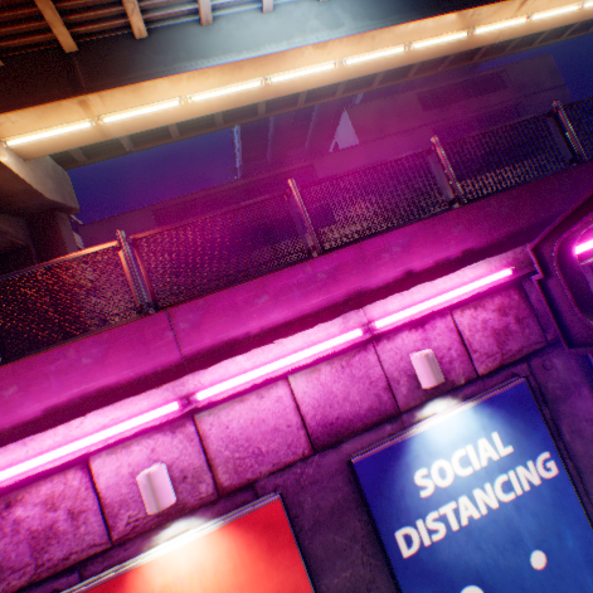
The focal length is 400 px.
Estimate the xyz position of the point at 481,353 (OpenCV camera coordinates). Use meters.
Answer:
(2.56, 0.77, 5.41)

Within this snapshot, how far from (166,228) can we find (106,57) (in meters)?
7.62

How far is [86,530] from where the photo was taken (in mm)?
4656

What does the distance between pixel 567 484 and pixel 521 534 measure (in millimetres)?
903

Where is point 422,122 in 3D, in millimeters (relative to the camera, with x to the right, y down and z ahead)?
(9548, -13103, 29346)

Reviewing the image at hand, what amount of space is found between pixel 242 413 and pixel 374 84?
16.7 meters

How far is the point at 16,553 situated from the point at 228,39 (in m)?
11.8

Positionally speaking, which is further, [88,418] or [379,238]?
[379,238]

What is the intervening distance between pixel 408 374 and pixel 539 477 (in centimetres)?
215

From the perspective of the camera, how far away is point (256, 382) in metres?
4.91

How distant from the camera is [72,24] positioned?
1013 cm

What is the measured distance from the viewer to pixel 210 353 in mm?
5120

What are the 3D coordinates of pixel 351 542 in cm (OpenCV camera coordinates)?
(69, 296, 493)

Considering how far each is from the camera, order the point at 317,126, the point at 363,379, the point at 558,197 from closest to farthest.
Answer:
the point at 363,379 < the point at 558,197 < the point at 317,126

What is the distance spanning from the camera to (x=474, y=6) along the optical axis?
39.6 feet

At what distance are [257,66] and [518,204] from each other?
8.76 metres

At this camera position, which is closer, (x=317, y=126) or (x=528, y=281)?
(x=528, y=281)

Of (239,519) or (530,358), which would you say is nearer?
(239,519)

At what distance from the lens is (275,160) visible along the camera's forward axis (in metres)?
51.9

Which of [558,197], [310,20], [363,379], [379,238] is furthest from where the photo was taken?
[310,20]

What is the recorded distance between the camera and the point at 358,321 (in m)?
5.14

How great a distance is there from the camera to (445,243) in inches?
223

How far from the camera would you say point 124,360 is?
501 centimetres
